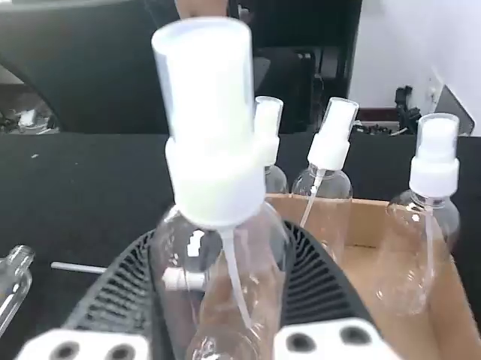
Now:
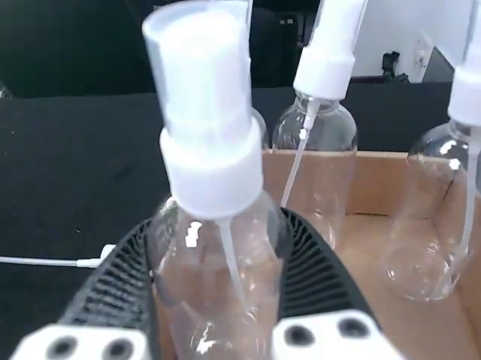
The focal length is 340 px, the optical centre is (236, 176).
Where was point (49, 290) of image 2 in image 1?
hidden
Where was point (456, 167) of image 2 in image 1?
[417, 220]
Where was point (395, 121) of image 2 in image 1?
[392, 169]
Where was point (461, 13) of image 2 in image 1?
[470, 55]
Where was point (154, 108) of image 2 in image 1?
hidden
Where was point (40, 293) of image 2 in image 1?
hidden
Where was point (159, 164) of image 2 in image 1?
hidden
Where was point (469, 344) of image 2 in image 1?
[434, 348]
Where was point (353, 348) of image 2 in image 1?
on the gripper
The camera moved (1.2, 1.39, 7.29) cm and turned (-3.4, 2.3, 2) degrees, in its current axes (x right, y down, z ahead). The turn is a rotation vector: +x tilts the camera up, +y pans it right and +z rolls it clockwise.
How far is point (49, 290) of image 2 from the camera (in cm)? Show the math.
Match in image 1: hidden, so can't triangulate
Estimated depth ≈ 21.7 cm
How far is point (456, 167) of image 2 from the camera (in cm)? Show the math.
Match in image 1: (417, 220)
Lens distortion: small
Without the rotation = (417, 220) rotated by (3.4, -2.3, -2) degrees = (400, 193)
Shift in x = 400 − 456 = -56 px
Pixels from centre = 400 − 236 = 164 px
Depth = (focal length × move right − pixels from centre × move ahead) / shift = (340 × 1.2 − 164 × 7.29) / (-56) = (408 − 1195.56) / (-56) = -787.56 / (-56) = 14.1 cm
